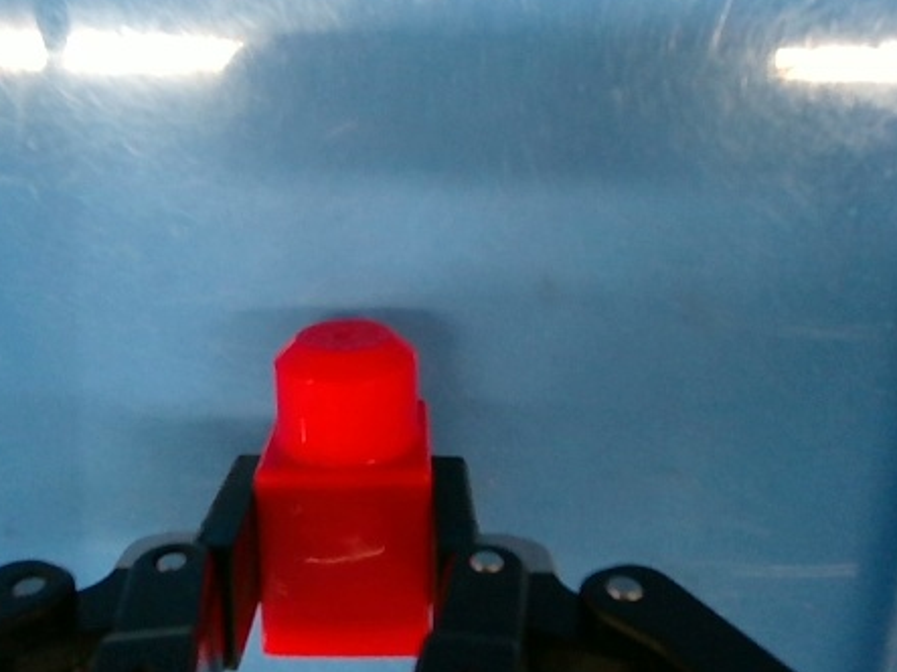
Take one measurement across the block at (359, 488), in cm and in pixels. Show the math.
Actual size ≈ 3.0 cm
Edges: (253, 493), (432, 486)
Size in pixels = sqrt((432 - 253)^2 + (493 - 486)^2) = 179 px
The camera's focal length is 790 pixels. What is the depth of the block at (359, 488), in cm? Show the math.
Depth = focal length * actual size / size in pixels = 790 * 3.0 / 179 = 13.2 cm
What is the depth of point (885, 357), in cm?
16.6
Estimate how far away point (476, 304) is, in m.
0.164
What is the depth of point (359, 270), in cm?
16.2
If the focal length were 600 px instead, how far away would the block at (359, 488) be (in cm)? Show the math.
Depth = focal length * actual size / size in pixels = 600 * 3.0 / 179 = 10.1 cm
